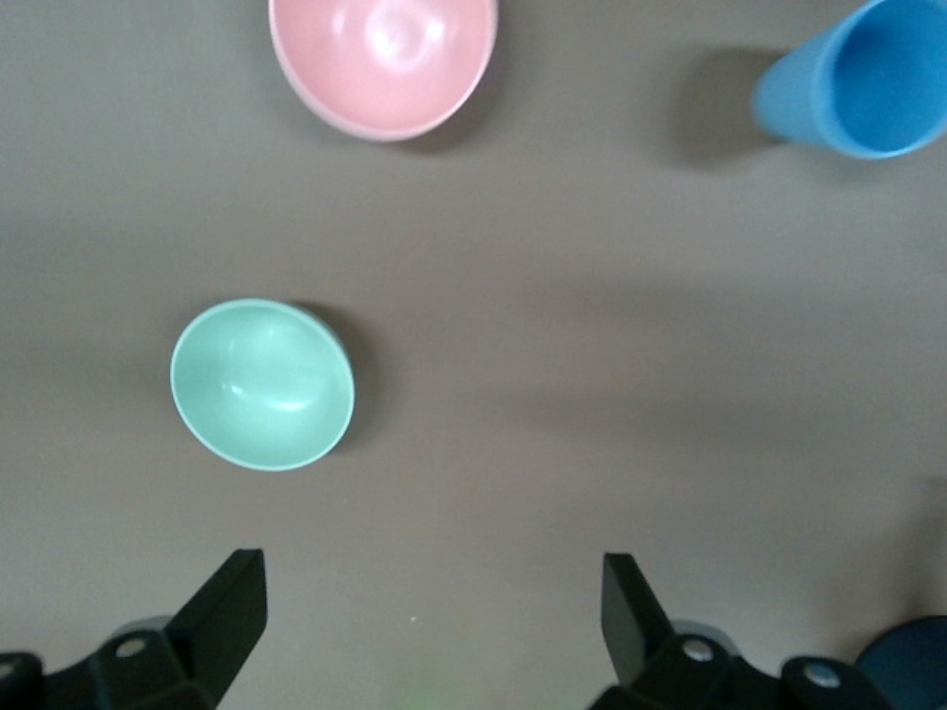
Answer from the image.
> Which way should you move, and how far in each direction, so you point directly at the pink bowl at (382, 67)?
5.1 centimetres to the left / 22.9 centimetres up
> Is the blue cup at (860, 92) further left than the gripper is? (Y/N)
N
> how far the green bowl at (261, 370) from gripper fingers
35.0 centimetres
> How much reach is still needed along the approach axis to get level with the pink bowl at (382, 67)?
25.0 centimetres
